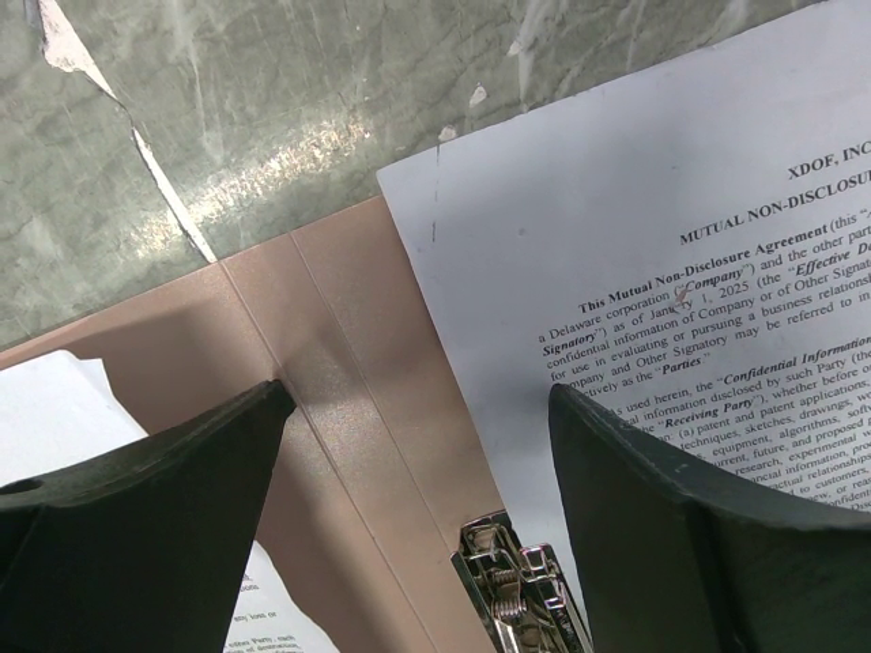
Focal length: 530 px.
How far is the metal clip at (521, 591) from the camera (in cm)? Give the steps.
True span ~ 3.2 cm
Edge pixels: (478, 613), (561, 572)
Span in the image = sqrt((561 - 478)**2 + (613 - 572)**2) = 93 px
Depth = focal length * true span / span in the image = 530 * 3.2 / 93 = 18.2 cm
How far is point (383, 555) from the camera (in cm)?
17.2
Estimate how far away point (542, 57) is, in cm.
11.9
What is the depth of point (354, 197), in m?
0.131
